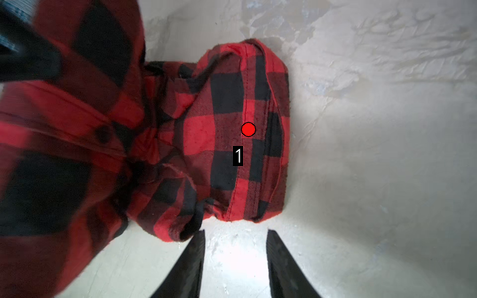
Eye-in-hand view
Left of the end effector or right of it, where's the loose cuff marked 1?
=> Right
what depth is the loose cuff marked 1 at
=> 154 millimeters
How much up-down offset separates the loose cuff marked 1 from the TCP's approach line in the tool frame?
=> 32 millimeters up
